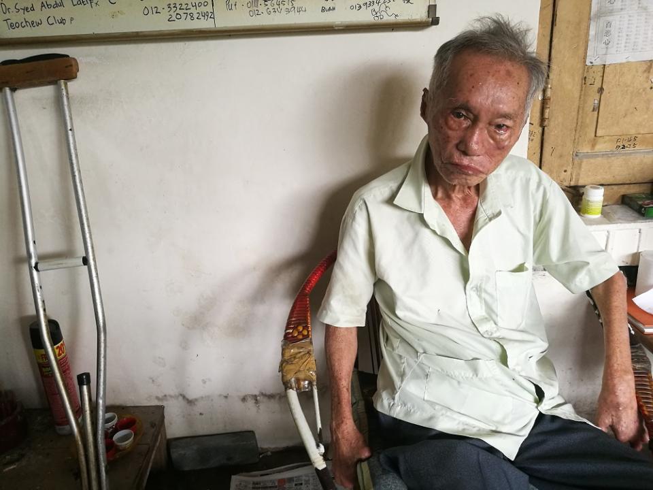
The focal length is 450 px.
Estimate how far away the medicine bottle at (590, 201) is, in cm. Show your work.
Edges: (594, 185), (590, 217)
Real span ≈ 10.0 cm
Span in pixels = √((594 − 590)² + (217 − 185)²) = 32 px
Depth = focal length × real span ÷ span in pixels = 450 × 10.0 ÷ 32 = 140.6 cm
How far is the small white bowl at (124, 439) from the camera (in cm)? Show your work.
Edges: (112, 439), (134, 439)
Real span ≈ 7.4 cm
Span in pixels = 134 − 112 = 22 px
Depth = focal length × real span ÷ span in pixels = 450 × 7.4 ÷ 22 = 151.4 cm
